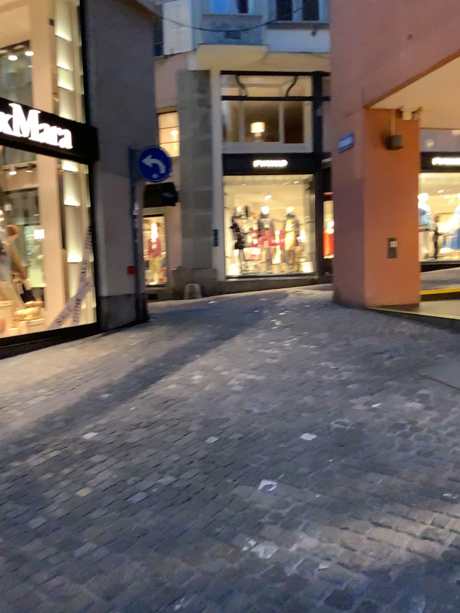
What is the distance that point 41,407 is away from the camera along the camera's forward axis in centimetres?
429

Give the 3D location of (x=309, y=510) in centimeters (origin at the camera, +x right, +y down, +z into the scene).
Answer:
(36, 96, 231)

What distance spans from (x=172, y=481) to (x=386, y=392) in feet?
6.12

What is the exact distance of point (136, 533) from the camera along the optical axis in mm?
2264

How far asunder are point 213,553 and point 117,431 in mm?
1673

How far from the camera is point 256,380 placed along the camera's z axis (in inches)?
176

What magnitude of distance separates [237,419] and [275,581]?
173 centimetres

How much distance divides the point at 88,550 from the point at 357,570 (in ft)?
3.68

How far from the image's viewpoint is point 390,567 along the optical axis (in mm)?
1851

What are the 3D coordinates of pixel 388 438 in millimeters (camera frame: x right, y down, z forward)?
(939, 817, 2994)

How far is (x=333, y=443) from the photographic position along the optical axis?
3012 mm

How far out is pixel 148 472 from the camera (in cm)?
288

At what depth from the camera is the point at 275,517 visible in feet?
7.46

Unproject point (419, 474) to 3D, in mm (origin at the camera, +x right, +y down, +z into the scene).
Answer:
(946, 867, 2523)

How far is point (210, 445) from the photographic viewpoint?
3152 millimetres

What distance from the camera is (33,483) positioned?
2887 mm
